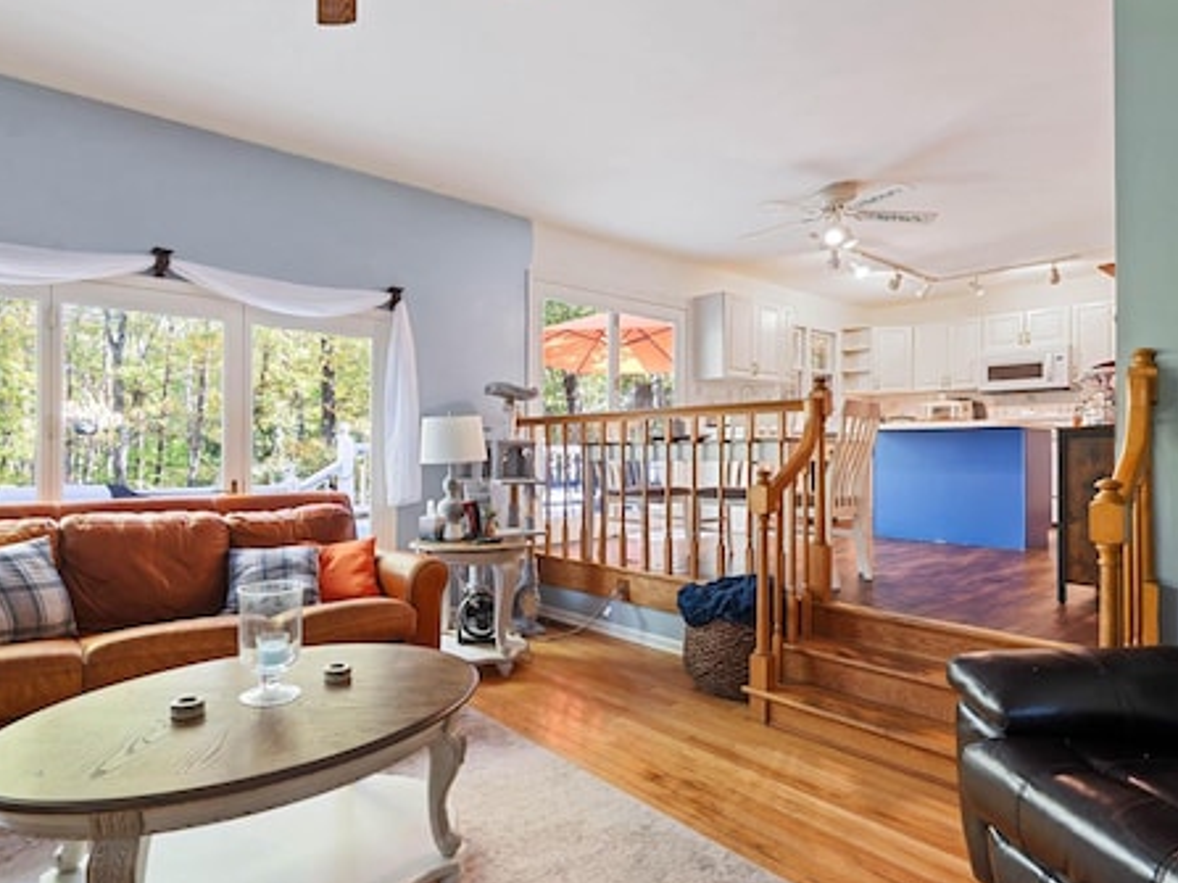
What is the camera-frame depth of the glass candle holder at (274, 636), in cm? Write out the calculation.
Edge pixels: (270, 580), (270, 707)
Actual size across the view ≈ 33.4 cm
Apparent size = 707 - 580 = 127 px
Focal length ≈ 700 px
Depth = focal length * actual size / apparent size = 700 * 33.4 / 127 = 184.1 cm
